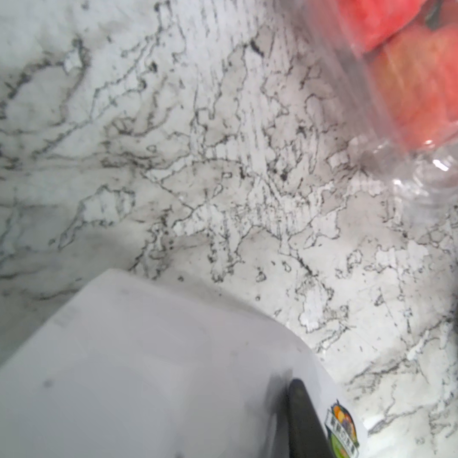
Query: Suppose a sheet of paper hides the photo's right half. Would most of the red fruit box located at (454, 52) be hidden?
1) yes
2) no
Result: 1) yes
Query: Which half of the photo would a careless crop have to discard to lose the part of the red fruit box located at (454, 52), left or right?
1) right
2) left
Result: 1) right
